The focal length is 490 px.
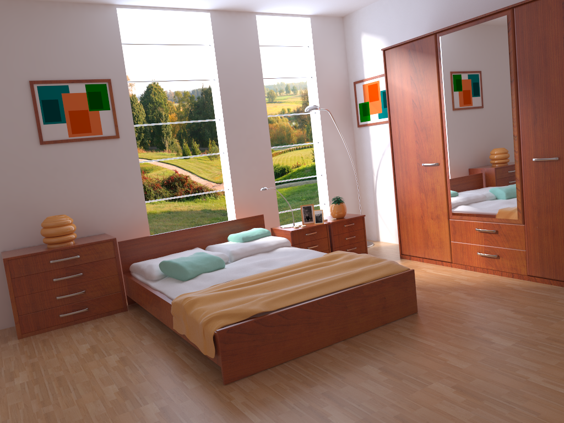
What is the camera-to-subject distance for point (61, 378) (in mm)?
2856

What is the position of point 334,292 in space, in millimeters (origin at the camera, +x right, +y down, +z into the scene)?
(315, 489, 2959)

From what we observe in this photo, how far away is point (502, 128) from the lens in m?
3.62

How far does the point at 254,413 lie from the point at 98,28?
351cm

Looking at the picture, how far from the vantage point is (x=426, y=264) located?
4430mm

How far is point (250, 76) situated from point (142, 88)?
7.09 feet

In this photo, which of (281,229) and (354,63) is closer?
(281,229)

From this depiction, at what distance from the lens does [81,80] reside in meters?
4.15

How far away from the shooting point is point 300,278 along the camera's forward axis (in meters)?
3.19

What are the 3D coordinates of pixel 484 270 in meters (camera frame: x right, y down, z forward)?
(1.64, 0.48, 3.96)

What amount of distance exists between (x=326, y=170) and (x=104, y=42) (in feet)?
8.67

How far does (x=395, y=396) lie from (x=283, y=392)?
533 mm

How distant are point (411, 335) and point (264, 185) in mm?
2636

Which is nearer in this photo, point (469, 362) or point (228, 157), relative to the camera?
point (469, 362)

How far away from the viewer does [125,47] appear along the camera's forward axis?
6.36m

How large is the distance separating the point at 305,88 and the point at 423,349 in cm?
529

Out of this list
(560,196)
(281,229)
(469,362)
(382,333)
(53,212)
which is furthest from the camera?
(281,229)

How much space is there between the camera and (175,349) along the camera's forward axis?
3.10m

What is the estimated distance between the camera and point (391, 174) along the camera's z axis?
17.5ft

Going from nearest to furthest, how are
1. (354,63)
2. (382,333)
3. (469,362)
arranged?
1. (469,362)
2. (382,333)
3. (354,63)

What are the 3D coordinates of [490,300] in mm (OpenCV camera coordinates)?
(1423, 607, 3334)

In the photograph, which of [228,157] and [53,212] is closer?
[53,212]

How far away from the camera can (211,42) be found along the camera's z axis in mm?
4811
